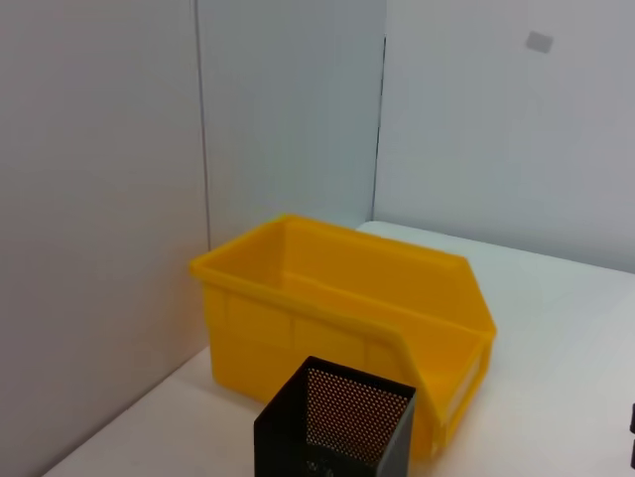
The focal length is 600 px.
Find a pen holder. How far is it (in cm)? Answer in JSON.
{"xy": [337, 423], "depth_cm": 38.7}
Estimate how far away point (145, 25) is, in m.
0.432
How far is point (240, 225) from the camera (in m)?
0.593
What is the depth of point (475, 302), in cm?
50.3
